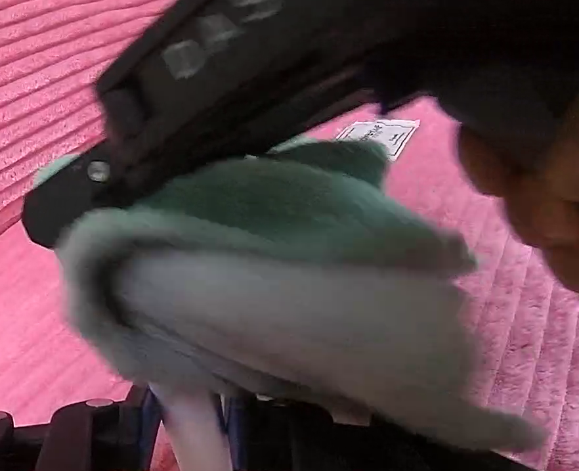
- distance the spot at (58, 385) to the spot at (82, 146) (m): 0.300
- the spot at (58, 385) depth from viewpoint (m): 0.217
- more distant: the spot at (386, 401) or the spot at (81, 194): spot at (81, 194)
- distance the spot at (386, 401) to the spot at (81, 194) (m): 0.087
